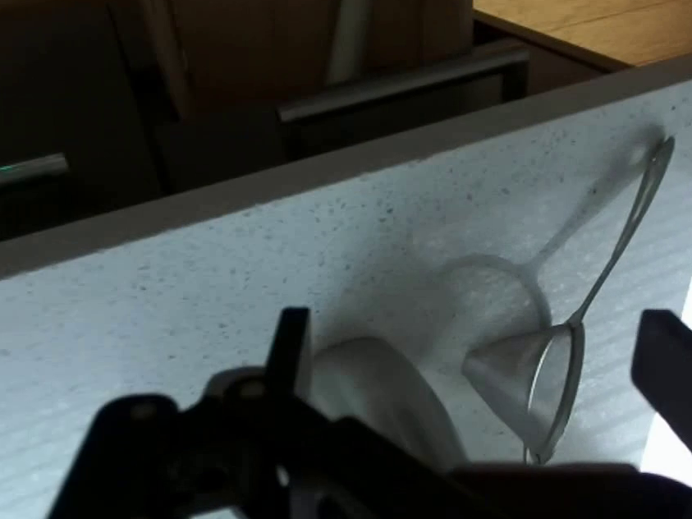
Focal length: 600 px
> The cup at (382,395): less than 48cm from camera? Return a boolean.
true
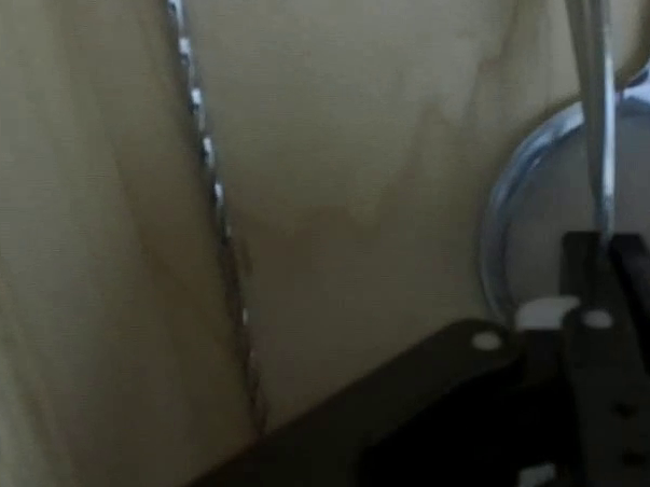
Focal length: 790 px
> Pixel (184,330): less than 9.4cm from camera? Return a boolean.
false
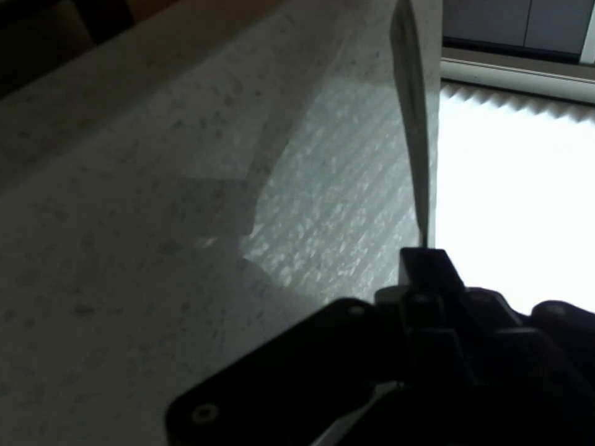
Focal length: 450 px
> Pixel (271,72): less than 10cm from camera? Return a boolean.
false
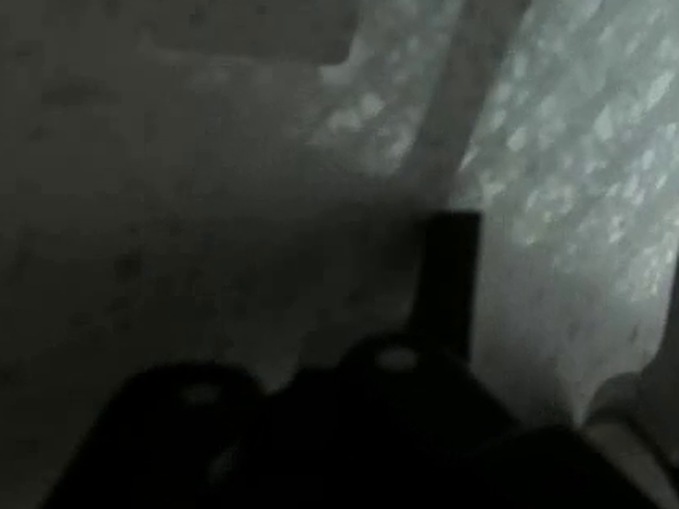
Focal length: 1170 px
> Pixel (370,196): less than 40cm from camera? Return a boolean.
true
